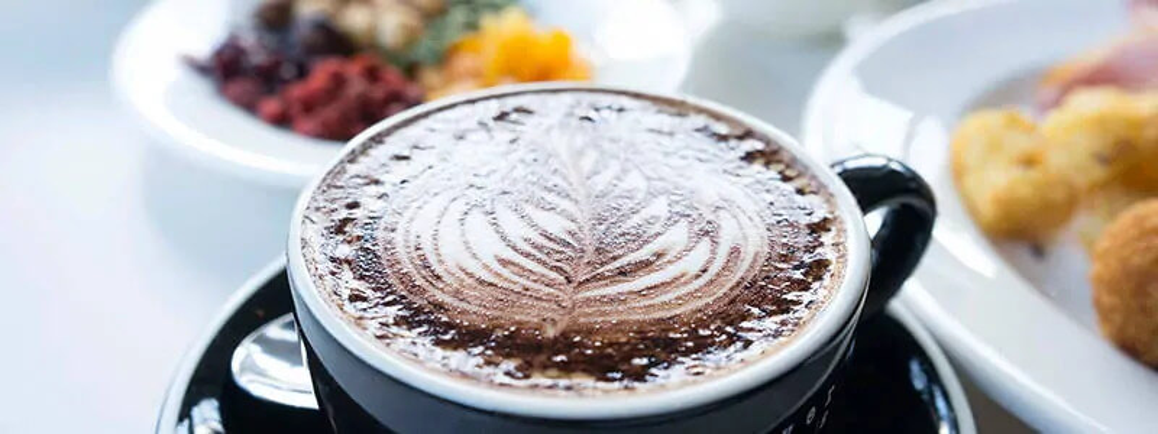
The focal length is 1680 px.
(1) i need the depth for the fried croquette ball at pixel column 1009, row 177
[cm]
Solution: Around 40.7 cm.
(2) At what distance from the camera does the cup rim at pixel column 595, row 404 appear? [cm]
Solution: Depth: 26.3 cm.
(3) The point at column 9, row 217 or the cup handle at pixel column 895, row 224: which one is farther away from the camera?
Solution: The point at column 9, row 217 is further away.
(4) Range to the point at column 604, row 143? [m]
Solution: It's about 0.330 m away.
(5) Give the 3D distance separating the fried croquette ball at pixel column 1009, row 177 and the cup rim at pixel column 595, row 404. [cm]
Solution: 18.0 cm or so.
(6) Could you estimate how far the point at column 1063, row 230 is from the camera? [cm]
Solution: Its depth is about 41.7 cm.
